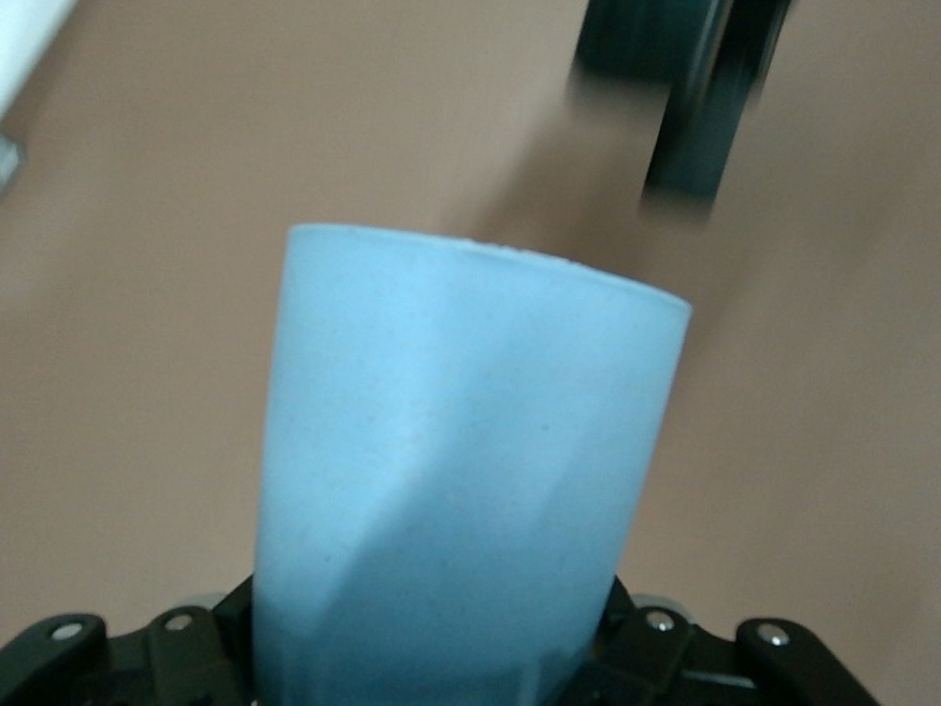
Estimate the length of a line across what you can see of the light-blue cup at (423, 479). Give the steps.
Real span ≈ 6.4 cm
Edges: (264, 460), (633, 506)
Span in pixels = √((633 − 264)² + (506 − 460)²) = 372 px
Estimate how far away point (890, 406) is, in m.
0.46
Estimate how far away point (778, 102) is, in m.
0.47
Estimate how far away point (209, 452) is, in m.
0.46
